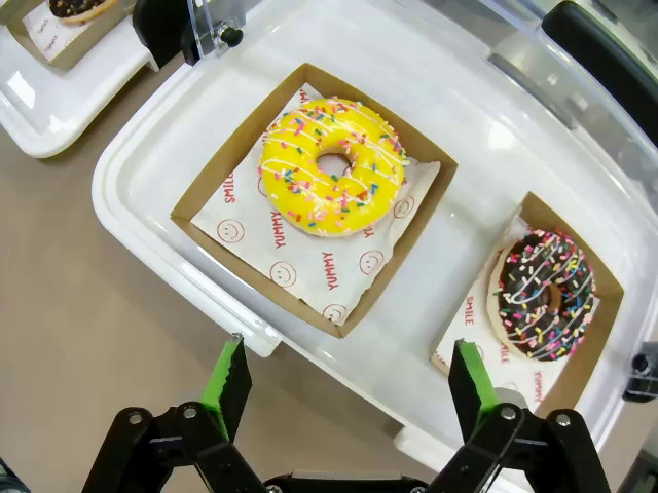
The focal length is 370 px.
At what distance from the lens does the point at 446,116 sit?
275 mm

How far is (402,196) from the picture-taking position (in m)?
0.247

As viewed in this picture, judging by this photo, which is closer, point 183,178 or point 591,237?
point 183,178

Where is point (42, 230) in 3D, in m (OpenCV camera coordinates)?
(-0.231, -0.021, 0.235)

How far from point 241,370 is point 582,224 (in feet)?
0.982

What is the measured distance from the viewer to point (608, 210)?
0.280 m

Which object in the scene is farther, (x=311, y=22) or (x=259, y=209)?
(x=311, y=22)

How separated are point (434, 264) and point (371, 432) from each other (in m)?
0.129

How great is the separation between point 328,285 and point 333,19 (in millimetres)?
228

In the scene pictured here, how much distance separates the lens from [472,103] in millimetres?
279

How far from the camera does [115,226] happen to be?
0.710ft

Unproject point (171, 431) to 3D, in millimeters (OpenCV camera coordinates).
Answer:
(-45, 51, 92)

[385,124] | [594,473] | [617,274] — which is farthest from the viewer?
[617,274]

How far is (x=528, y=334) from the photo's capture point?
21.9 centimetres

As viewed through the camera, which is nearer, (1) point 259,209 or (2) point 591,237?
(1) point 259,209

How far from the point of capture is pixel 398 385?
23.8 centimetres

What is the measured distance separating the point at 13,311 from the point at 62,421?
0.322ft

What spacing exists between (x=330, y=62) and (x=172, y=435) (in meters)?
0.278

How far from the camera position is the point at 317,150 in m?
0.230

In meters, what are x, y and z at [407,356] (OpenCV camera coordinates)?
(0.054, 0.069, 0.244)

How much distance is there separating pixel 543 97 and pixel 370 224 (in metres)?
0.216

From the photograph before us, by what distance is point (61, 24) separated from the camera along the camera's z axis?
24.7 centimetres

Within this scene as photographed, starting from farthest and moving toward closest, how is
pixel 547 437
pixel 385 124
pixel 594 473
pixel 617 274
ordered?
pixel 617 274 > pixel 385 124 > pixel 547 437 > pixel 594 473
